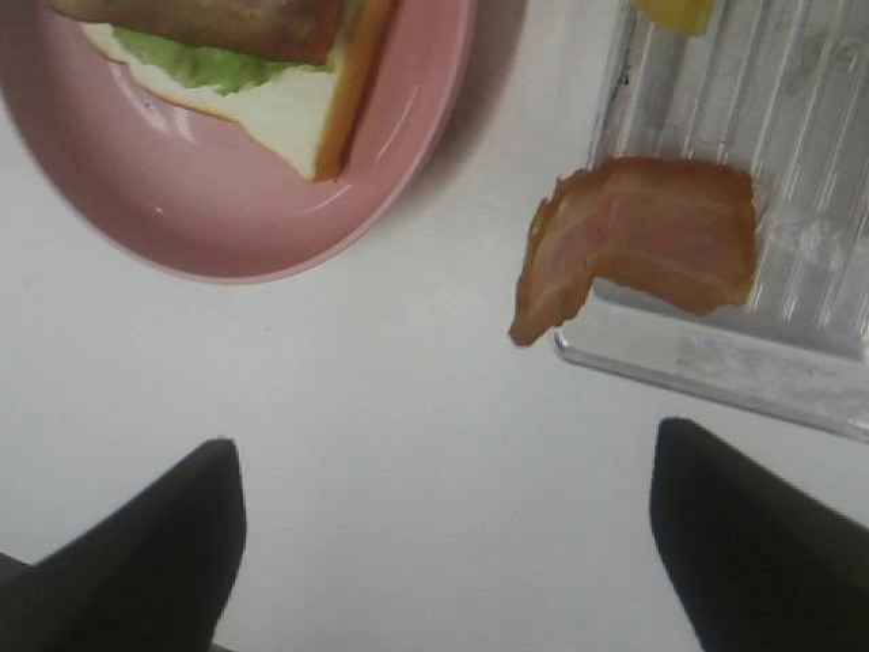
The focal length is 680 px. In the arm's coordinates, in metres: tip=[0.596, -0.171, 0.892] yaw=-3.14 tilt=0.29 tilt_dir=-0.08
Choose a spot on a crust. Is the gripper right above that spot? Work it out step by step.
Crust: pixel (363, 48)
Spot straight below the gripper: (540, 258)
Gap right in the image ≈ -0.067 m
Gap up in the image ≈ 0.073 m
Image right, in the arm's axes = (cos(yaw), sin(yaw)) = (cos(-3.14), sin(-3.14)) = (-1.000, -0.002)
Image up, in the arm's axes = (-sin(yaw), cos(yaw)) = (0.002, -1.000)
Move = gap right × image right + gap up × image up = -0.067 × (-1.000, -0.002) + 0.073 × (0.002, -1.000) = (0.067, -0.073) m
Goal = tip + move = (0.596, -0.171) + (0.067, -0.073) = (0.663, -0.244) m
Distance to move = √(0.067² + (-0.073)²) = 0.099 m
Lined up (within 0.02 m)? 0.099 ≥ 0.02, so no
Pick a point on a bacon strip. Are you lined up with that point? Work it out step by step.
Bacon strip: pixel (659, 227)
Spot straight below the gripper: (540, 258)
Gap right in the image ≈ 0.039 m
Gap up in the image ≈ 0.018 m
Image right, in the arm's axes = (cos(yaw), sin(yaw)) = (cos(-3.14), sin(-3.14)) = (-1.000, -0.002)
Image up, in the arm's axes = (-sin(yaw), cos(yaw)) = (0.002, -1.000)
Move = gap right × image right + gap up × image up = 0.039 × (-1.000, -0.002) + 0.018 × (0.002, -1.000) = (-0.039, -0.018) m
Goal = tip + move = (0.596, -0.171) + (-0.039, -0.018) = (0.557, -0.189) m
Distance to move = √((-0.039)² + (-0.018)²) = 0.043 m
Lined up (within 0.02 m)? 0.043 ≥ 0.02, so no
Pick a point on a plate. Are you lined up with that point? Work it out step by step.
Plate: pixel (170, 179)
Spot straight below the gripper: (540, 258)
Gap right in the image ≈ -0.161 m
Gap up in the image ≈ 0.019 m
Image right, in the arm's axes = (cos(yaw), sin(yaw)) = (cos(-3.14), sin(-3.14)) = (-1.000, -0.002)
Image up, in the arm's axes = (-sin(yaw), cos(yaw)) = (0.002, -1.000)
Move = gap right × image right + gap up × image up = -0.161 × (-1.000, -0.002) + 0.019 × (0.002, -1.000) = (0.161, -0.019) m
Goal = tip + move = (0.596, -0.171) + (0.161, -0.019) = (0.757, -0.190) m
Distance to move = √(0.161² + (-0.019)²) = 0.162 m
Lined up (within 0.02 m)? 0.162 ≥ 0.02, so no
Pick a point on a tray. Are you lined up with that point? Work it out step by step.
Tray: pixel (765, 95)
Spot straight below the gripper: (540, 258)
Gap right in the image ≈ 0.067 m
Gap up in the image ≈ 0.060 m
Image right, in the arm's axes = (cos(yaw), sin(yaw)) = (cos(-3.14), sin(-3.14)) = (-1.000, -0.002)
Image up, in the arm's axes = (-sin(yaw), cos(yaw)) = (0.002, -1.000)
Move = gap right × image right + gap up × image up = 0.067 × (-1.000, -0.002) + 0.060 × (0.002, -1.000) = (-0.067, -0.060) m
Goal = tip + move = (0.596, -0.171) + (-0.067, -0.060) = (0.529, -0.231) m
Distance to move = √((-0.067)² + (-0.060)²) = 0.090 m
Lined up (within 0.02 m)? 0.090 ≥ 0.02, so no
